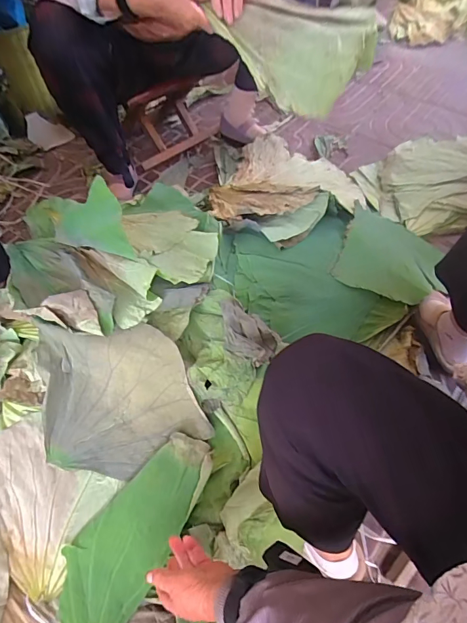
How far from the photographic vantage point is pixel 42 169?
1253 mm

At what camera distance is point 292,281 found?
29.06 inches

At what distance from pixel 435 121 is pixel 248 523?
1.356 metres

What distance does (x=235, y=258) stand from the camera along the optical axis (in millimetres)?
751

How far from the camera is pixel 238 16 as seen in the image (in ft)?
2.524

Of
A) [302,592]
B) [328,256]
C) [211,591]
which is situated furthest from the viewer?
[328,256]

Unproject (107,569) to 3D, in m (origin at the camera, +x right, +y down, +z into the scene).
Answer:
(-0.181, 0.370, 0.508)

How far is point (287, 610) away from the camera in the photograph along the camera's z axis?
28.4 cm

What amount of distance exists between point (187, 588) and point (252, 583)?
0.100 metres

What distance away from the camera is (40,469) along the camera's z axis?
58.4 cm

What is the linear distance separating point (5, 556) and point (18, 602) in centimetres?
6.7

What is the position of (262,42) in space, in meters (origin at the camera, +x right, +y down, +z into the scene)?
(0.054, -0.488, 0.768)

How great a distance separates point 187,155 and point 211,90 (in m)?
0.374

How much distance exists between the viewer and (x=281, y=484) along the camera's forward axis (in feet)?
1.236

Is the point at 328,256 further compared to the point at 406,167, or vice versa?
the point at 406,167

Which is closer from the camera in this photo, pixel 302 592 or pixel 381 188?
pixel 302 592

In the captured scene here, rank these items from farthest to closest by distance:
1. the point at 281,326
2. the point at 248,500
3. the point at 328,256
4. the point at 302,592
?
the point at 328,256 > the point at 281,326 > the point at 248,500 > the point at 302,592

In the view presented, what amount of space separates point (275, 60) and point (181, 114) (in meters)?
0.635

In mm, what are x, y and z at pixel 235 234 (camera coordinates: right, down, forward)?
(4, -151, 801)

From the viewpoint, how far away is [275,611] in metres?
0.290

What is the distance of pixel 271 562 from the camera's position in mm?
390

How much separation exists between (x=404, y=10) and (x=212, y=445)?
6.264ft
